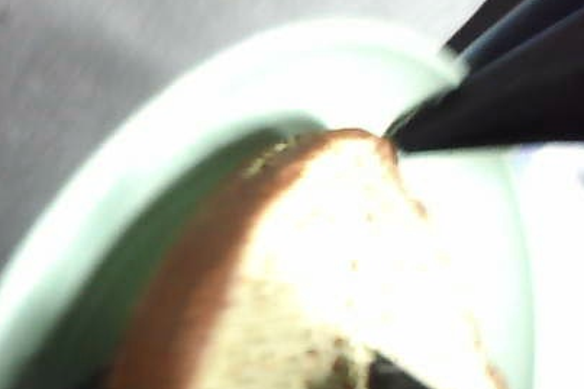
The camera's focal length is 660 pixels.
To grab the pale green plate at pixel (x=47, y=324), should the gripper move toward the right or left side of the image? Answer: Left
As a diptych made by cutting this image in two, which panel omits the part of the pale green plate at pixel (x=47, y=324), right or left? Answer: Right
